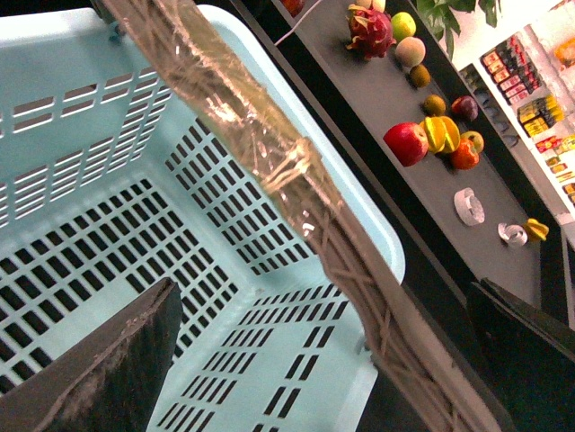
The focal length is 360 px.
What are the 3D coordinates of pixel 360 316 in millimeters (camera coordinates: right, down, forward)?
(21, 27, 102)

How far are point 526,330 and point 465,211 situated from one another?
98.5 centimetres

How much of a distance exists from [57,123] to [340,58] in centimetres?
75.2

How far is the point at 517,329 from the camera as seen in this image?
0.266 ft

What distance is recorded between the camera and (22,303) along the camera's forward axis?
0.984 ft

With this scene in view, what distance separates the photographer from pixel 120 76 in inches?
9.90

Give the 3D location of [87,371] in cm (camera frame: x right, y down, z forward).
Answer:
(-3.6, 2.7, 6.4)

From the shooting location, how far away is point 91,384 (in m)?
0.063

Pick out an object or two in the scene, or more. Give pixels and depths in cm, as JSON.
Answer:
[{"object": "handle", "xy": [269, 153], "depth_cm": 9.3}]

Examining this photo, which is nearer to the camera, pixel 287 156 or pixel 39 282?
pixel 287 156

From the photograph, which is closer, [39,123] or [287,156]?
[287,156]

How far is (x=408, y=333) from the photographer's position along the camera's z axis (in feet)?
0.334

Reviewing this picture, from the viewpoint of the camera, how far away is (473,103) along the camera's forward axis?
1156 millimetres

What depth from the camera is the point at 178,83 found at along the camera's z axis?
94 millimetres

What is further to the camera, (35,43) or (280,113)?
(35,43)

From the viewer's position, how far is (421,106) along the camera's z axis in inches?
41.95

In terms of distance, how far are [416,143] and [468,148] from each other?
12.83 inches

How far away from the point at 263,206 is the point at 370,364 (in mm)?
198
